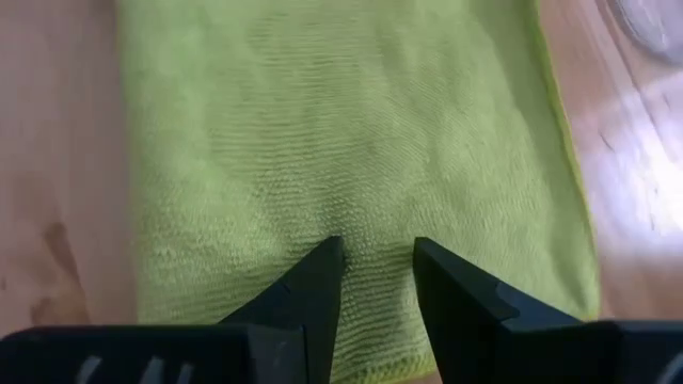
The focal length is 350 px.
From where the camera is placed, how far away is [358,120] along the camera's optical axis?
11.7cm

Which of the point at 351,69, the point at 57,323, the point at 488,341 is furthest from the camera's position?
the point at 351,69

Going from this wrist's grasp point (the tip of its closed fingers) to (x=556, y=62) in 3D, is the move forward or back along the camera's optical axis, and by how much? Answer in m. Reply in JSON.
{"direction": "forward", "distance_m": 0.029}

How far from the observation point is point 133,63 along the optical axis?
0.10 metres

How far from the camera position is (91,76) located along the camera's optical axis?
0.325ft

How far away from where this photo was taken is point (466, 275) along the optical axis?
0.08m

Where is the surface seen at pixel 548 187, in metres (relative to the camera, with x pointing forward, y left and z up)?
(0.131, -0.077, 0.002)

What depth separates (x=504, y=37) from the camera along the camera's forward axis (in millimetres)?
140

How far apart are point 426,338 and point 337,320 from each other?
0.03 metres

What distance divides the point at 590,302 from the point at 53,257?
171 mm

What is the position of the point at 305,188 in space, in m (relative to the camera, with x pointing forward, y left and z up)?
(0.108, 0.012, 0.001)

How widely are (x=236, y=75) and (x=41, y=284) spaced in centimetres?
7.8

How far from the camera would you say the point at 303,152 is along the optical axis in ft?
0.36

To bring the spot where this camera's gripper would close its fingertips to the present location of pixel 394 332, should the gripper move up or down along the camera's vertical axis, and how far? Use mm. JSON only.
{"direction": "down", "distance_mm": 24}

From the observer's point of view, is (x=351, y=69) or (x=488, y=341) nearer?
(x=488, y=341)

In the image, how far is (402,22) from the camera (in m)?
0.13

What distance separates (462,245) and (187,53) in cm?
10.8

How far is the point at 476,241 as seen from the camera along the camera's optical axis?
119mm

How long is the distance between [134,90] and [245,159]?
37 millimetres

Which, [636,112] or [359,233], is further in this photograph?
[636,112]

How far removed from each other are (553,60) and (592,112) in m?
0.03

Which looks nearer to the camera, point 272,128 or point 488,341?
point 488,341

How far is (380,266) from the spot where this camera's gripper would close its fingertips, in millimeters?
4

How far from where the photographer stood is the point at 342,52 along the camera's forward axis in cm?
12.1

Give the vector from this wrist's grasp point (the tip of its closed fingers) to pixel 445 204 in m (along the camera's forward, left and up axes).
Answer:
(0.009, -0.024, 0.015)

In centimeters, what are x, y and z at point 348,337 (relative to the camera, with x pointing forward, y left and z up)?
(10.2, -0.1, -4.2)

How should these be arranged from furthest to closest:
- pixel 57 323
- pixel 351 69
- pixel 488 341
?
1. pixel 351 69
2. pixel 57 323
3. pixel 488 341
